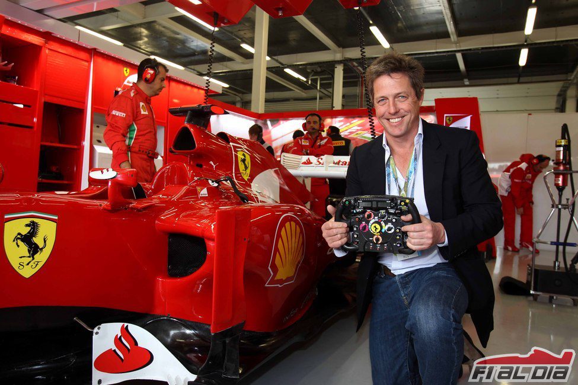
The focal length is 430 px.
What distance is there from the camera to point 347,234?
146 centimetres

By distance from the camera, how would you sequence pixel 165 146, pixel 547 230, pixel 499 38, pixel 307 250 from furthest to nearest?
pixel 499 38 > pixel 547 230 > pixel 165 146 > pixel 307 250

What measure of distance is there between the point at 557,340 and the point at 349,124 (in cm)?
730

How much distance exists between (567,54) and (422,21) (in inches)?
213

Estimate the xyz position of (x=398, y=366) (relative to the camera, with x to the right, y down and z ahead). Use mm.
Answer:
(394, 627, 1541)

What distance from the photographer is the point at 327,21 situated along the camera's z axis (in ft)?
37.7

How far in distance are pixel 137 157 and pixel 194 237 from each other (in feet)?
5.66

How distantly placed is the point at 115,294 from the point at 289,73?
15031 mm

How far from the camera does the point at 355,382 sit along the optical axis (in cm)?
212

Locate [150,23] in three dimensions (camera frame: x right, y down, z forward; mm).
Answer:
(-3949, -4822, 12273)

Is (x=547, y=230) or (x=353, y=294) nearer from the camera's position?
(x=353, y=294)

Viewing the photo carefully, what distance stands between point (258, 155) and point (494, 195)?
173cm

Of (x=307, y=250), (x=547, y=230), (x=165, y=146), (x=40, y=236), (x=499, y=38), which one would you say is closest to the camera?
(x=40, y=236)

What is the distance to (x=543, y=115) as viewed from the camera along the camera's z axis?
906 cm

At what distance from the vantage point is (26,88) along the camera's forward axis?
16.3 feet

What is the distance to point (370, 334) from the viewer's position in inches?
64.8

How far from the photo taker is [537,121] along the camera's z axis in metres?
9.06

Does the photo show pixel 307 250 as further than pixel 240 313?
Yes

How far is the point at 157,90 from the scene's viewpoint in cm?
346

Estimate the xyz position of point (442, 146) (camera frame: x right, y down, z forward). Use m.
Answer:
(0.57, -0.17, 1.58)

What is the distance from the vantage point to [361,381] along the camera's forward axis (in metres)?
2.14

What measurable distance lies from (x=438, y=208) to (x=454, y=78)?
1591 centimetres

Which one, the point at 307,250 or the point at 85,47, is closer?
the point at 307,250
